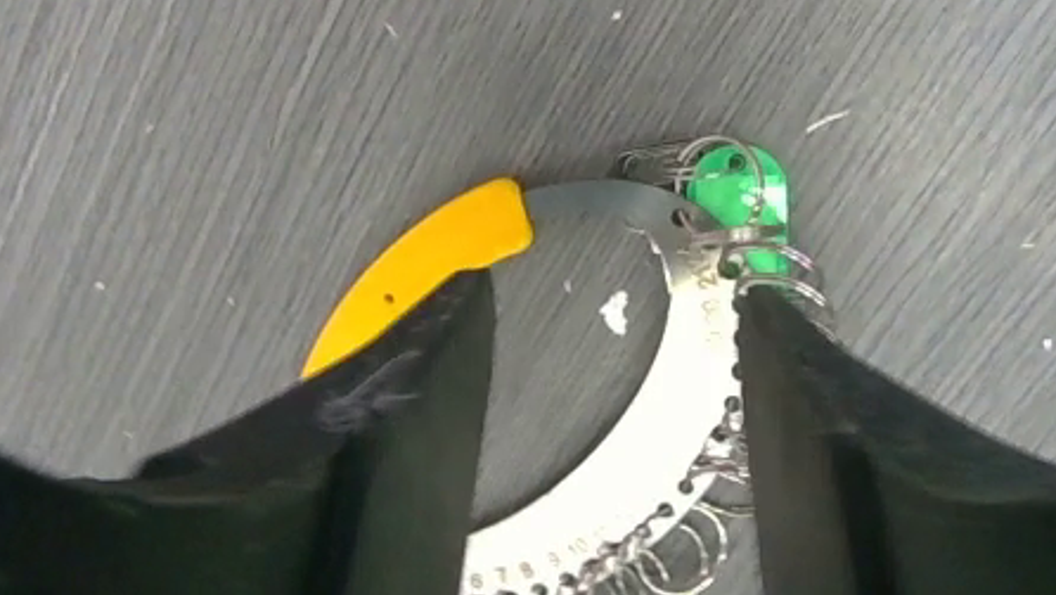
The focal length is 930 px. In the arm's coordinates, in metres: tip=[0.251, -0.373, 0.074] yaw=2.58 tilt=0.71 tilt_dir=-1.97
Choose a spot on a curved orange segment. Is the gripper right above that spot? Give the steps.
Curved orange segment: at (479, 228)
Where the gripper would land: (650, 220)
Error right in the image ≈ -0.038 m
Error up in the image ≈ -0.003 m
Image right, in the arm's axes = (cos(yaw), sin(yaw)) = (cos(2.58), sin(2.58)) = (-0.846, 0.533)
Image up, in the arm's axes = (-sin(yaw), cos(yaw)) = (-0.533, -0.846)
Move = error right × image right + error up × image up = -0.038 × (-0.846, 0.533) + (-0.003) × (-0.533, -0.846) = (0.034, -0.018) m
New position = tip + move = (0.251, -0.373) + (0.034, -0.018) = (0.285, -0.391) m
Length of the move = √(0.034² + (-0.018)²) = 0.038 m
Lined up (within 0.02 m)? 0.038 ≥ 0.02, so no
